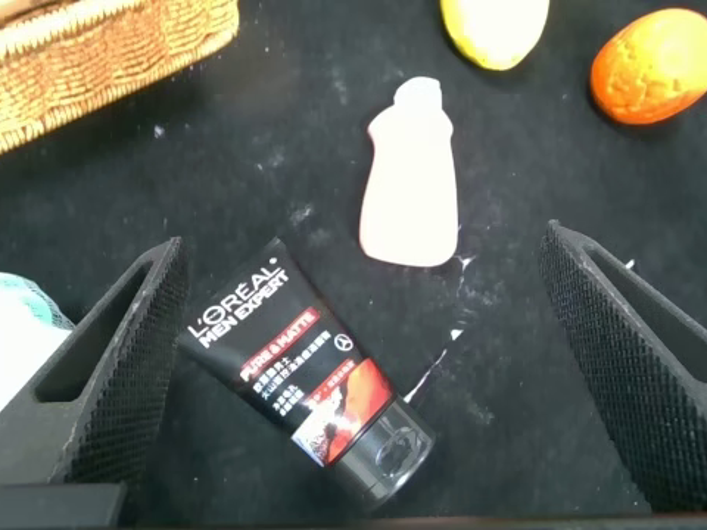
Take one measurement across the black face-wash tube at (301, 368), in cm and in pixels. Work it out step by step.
Physical size ≈ 12.2 cm
Opposite edges: (224, 288), (407, 478)
Size in the image = sqrt((407 - 224)^2 + (478 - 288)^2) = 264 px
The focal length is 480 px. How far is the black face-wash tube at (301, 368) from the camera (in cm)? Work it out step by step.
Depth = focal length * physical size / size in the image = 480 * 12.2 / 264 = 22.2 cm
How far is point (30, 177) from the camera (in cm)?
23.0
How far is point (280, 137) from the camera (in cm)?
27.6
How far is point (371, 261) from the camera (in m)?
0.272
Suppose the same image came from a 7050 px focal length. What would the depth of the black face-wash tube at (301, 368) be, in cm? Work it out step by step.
Depth = focal length * physical size / size in the image = 7050 * 12.2 / 264 = 325.8 cm
